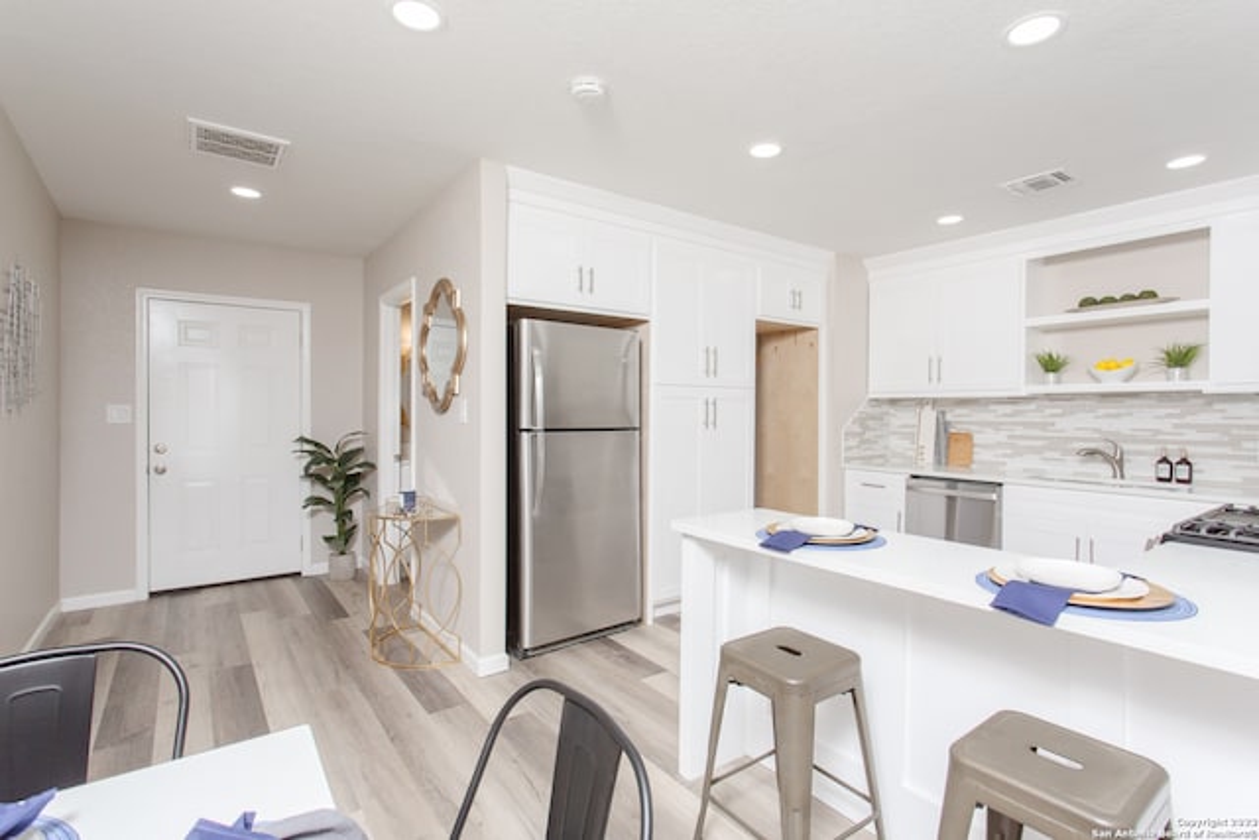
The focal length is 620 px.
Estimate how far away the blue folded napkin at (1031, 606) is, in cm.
117.5
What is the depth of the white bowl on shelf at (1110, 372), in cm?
354.7
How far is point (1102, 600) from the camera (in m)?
1.16
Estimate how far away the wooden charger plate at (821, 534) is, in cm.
168.8
